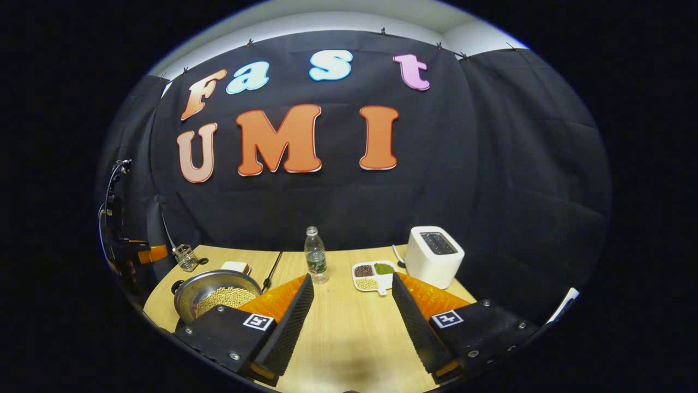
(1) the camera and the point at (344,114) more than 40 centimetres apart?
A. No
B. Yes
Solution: B
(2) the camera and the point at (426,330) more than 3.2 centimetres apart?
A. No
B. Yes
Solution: B
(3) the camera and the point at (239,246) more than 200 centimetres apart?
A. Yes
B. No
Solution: B
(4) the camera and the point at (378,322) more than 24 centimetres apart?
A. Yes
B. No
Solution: A
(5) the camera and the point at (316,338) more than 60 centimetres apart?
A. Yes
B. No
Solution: B
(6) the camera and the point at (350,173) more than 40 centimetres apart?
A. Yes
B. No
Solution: A
